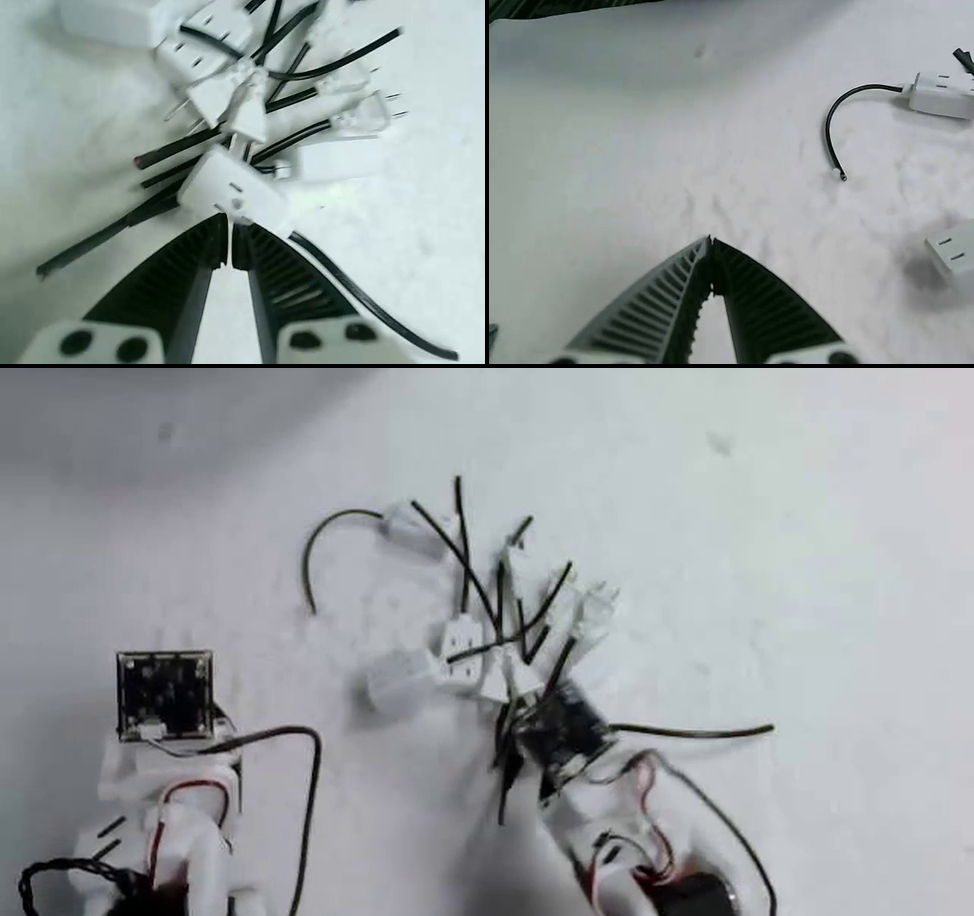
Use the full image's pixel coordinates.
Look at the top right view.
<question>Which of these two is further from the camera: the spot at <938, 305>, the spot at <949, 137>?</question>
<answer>The spot at <949, 137>, by depth.</answer>
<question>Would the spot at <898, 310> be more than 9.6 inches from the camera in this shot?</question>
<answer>No</answer>
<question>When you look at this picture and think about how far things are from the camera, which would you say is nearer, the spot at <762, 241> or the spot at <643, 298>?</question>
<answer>The spot at <643, 298> sits closer.</answer>
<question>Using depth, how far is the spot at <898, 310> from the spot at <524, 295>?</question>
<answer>Roughly 8.5 inches in a straight line.</answer>
